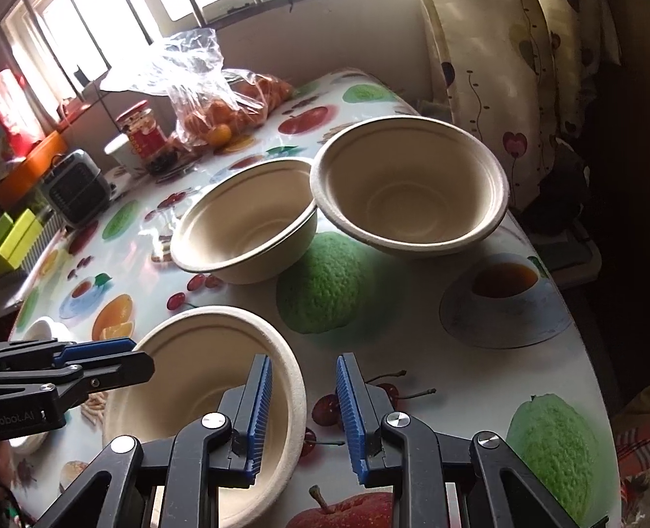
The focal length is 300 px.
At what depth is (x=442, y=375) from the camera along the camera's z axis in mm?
147

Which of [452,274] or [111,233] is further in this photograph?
[111,233]

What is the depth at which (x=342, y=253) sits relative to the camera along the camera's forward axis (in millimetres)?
227

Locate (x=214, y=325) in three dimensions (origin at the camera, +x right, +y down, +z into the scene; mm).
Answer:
(-64, 35, 164)

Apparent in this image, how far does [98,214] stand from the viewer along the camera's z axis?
0.464m

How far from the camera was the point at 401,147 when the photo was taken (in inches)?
8.71

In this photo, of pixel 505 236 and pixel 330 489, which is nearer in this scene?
pixel 330 489

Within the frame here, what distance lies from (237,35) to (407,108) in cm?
44.8

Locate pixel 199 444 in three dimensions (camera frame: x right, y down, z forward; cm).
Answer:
(-3.2, 4.6, 6.3)

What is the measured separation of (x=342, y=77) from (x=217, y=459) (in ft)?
1.988

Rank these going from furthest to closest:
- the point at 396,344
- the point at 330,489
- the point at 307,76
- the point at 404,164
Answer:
the point at 307,76
the point at 404,164
the point at 396,344
the point at 330,489

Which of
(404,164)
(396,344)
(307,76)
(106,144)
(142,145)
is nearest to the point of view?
(396,344)

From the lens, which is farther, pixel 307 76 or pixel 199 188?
pixel 307 76

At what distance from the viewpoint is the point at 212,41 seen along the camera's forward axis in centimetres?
42.2

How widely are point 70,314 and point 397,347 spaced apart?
1.283 ft

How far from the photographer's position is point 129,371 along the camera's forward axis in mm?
133

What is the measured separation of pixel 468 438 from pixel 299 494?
9.3cm

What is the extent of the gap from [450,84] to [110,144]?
2.093 feet

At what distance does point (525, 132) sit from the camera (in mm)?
351

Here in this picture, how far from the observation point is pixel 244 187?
0.262 meters

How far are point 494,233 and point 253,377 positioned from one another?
0.188 meters

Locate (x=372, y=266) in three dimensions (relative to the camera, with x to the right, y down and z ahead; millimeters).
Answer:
(34, 2, 210)

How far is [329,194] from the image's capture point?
0.629 feet
